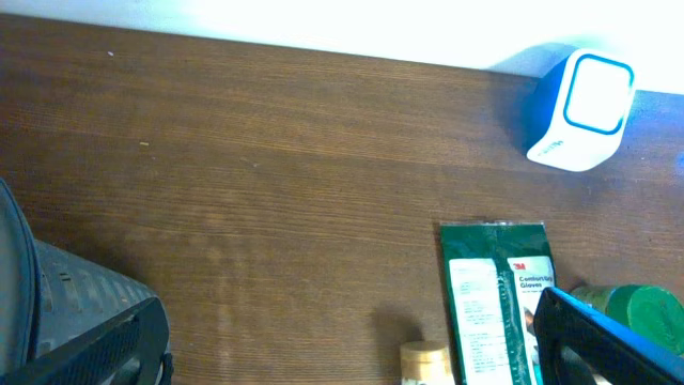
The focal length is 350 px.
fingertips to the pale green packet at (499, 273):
352 mm.
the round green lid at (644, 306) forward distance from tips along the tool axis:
178 mm.
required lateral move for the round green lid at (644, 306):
Right.
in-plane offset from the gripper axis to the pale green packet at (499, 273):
Right: 179 mm, down: 182 mm.
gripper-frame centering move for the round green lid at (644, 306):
Right: 290 mm, down: 170 mm.
